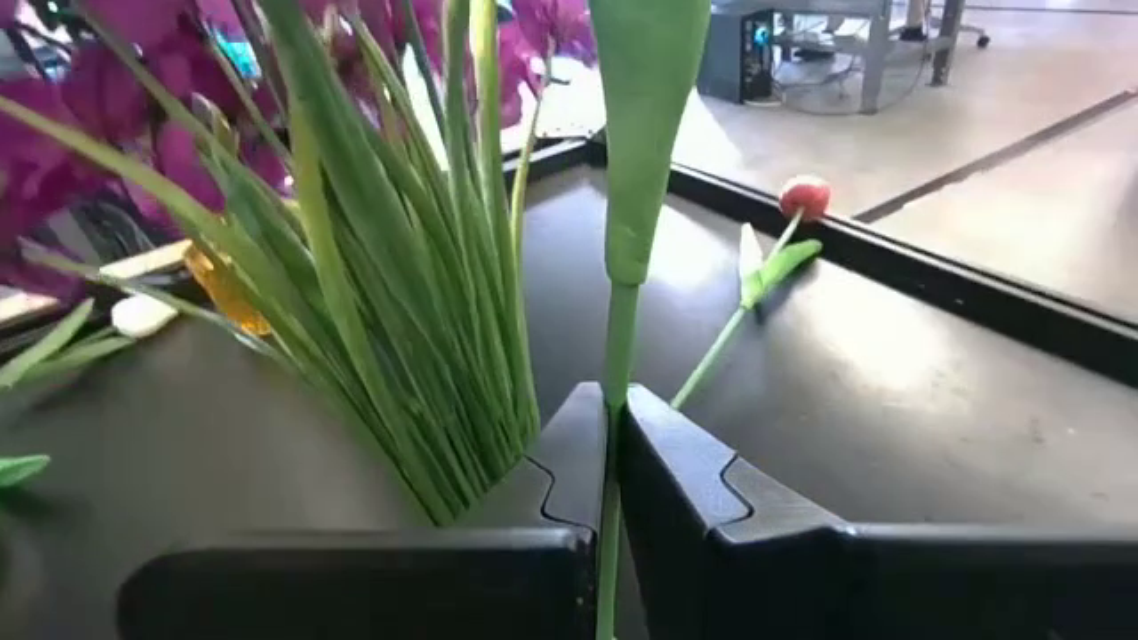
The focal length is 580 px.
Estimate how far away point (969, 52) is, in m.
3.37
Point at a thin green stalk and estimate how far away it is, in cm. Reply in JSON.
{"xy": [740, 312], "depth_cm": 39.5}
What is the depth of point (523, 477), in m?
0.07
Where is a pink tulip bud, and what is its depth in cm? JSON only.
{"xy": [804, 198], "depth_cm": 43.7}
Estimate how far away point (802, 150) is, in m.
2.66
